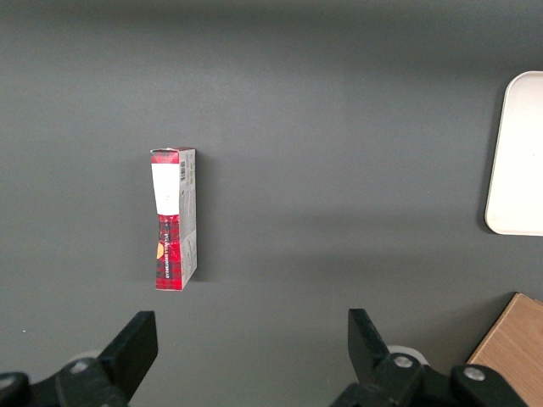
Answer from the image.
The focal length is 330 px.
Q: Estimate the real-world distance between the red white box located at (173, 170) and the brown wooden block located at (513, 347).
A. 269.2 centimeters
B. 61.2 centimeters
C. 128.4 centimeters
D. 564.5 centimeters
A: B.
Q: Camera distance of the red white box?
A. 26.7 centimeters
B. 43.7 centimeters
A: B.
